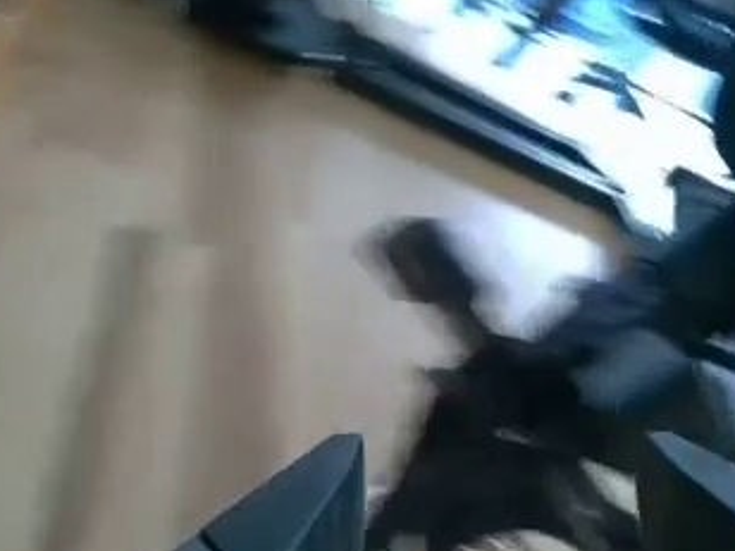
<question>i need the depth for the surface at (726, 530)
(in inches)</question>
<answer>Depth: 3.0 inches.</answer>
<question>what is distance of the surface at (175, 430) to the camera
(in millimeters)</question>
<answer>That's 325 millimeters.</answer>
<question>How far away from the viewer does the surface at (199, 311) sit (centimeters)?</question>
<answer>I'd say 37.8 centimeters.</answer>
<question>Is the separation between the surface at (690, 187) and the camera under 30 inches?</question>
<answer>Yes</answer>
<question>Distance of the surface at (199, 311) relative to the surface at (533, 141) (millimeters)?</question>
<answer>About 397 millimeters, straight-line.</answer>
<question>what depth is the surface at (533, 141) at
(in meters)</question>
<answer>It's roughly 0.675 meters from the lens.</answer>
